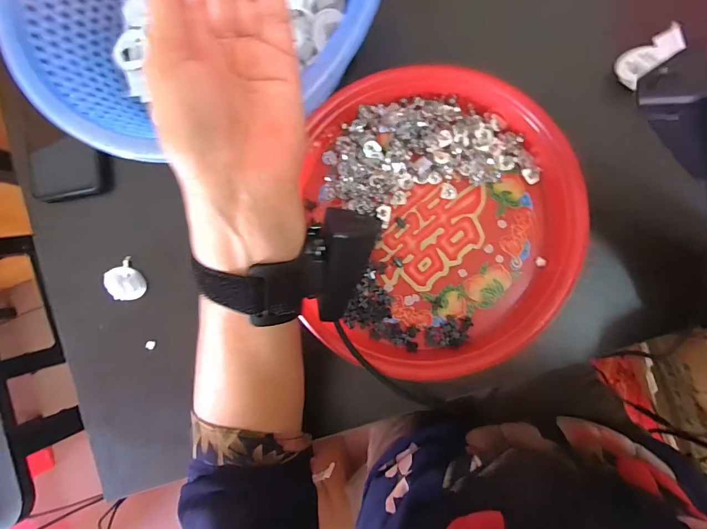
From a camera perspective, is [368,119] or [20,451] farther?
[20,451]

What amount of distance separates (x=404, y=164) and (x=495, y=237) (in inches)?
3.79

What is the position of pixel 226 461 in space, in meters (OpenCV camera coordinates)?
(-0.083, 0.129, 0.265)

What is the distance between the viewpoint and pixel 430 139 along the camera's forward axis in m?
0.334

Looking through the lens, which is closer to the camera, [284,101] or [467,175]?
[284,101]

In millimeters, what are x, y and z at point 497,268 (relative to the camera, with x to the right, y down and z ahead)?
(117, 3, 329)

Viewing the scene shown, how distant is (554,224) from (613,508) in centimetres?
22.8

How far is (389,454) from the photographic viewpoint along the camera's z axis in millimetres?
487

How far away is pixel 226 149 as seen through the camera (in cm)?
17.9

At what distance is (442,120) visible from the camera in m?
0.336

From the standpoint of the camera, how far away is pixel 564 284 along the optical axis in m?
0.305

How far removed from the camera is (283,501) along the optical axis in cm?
27.5

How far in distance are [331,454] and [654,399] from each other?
27.25 inches

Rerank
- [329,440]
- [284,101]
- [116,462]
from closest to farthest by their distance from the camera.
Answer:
[284,101]
[116,462]
[329,440]

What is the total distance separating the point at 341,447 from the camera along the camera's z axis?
103.0 cm

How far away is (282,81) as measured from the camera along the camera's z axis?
0.669ft

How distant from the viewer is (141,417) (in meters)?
0.372

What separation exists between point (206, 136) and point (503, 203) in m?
0.242

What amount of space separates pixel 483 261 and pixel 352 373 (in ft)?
0.511

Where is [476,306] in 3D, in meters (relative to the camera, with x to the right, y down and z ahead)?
(0.100, 0.035, 0.330)

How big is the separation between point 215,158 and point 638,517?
391 mm

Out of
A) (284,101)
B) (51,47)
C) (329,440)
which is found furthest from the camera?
(329,440)

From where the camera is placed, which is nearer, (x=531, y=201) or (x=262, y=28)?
(x=262, y=28)
